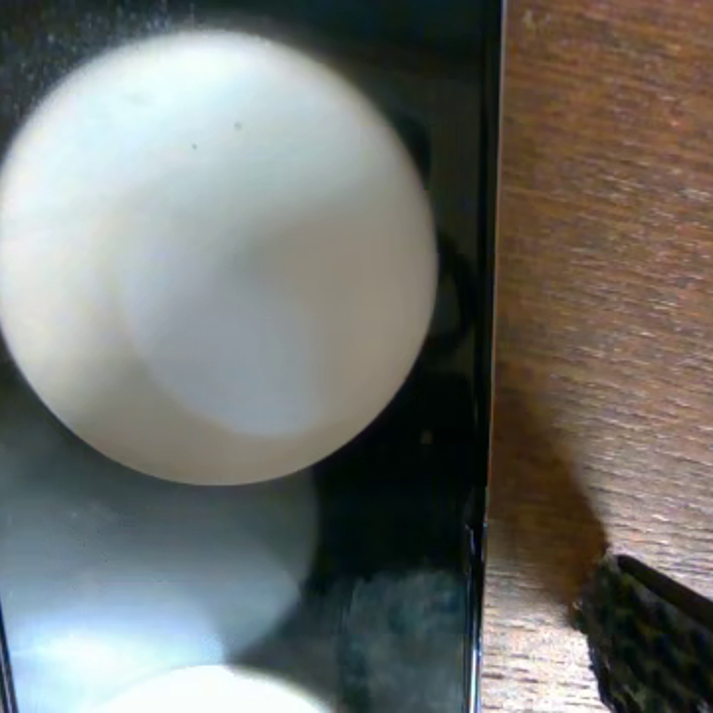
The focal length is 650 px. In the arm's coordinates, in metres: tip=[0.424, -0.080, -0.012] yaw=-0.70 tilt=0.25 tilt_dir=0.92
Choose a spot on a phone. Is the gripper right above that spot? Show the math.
Phone: at (300, 577)
Where the gripper would land: (291, 585)
Offset right in the image ~ 0.001 m
Offset up in the image ~ 0.003 m
Image right, in the arm's axes = (cos(yaw), sin(yaw)) = (cos(-0.70), sin(-0.70)) = (0.765, -0.644)
Image up, in the arm's axes = (-sin(yaw), cos(yaw)) = (0.644, 0.765)
Move = offset right * image right + offset up * image up = 0.001 * (0.765, -0.644) + 0.003 * (0.644, 0.765) = (0.003, 0.002) m
Goal = tip + move = (0.424, -0.080) + (0.003, 0.002) = (0.427, -0.078) m
Length of the move = sqrt(0.003**2 + 0.002**2) = 0.004 m
Lined up (within 0.02 m)? 0.004 < 0.02, so yes
